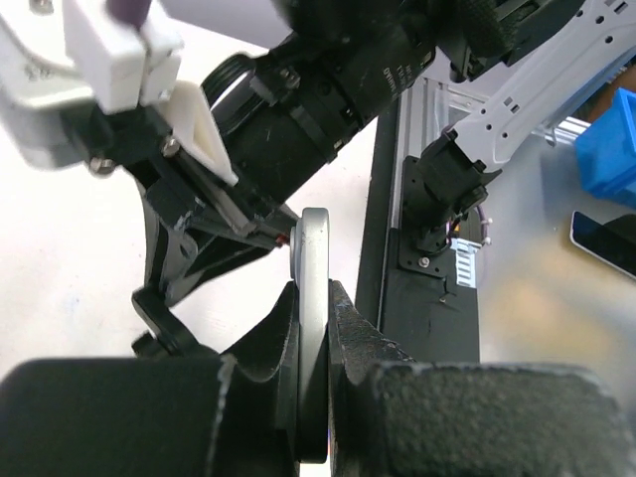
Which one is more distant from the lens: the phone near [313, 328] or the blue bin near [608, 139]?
Measured from the camera, the farther of the phone near [313, 328] and the blue bin near [608, 139] is the blue bin.
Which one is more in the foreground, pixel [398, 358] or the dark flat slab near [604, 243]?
Of pixel [398, 358] and the dark flat slab near [604, 243], the shallower in depth is pixel [398, 358].
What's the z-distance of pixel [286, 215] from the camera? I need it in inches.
Pixel [286, 215] sits 7.5 in from the camera.
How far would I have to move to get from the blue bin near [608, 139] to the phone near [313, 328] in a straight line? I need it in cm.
The real-world distance between the blue bin near [608, 139] and the phone near [313, 328] is approximately 77.8 cm.
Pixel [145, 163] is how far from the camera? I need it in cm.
The range from the camera to pixel [145, 163] is 14.9 cm.
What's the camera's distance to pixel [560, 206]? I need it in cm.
The distance from the camera to pixel [560, 206] is 65.5 cm.
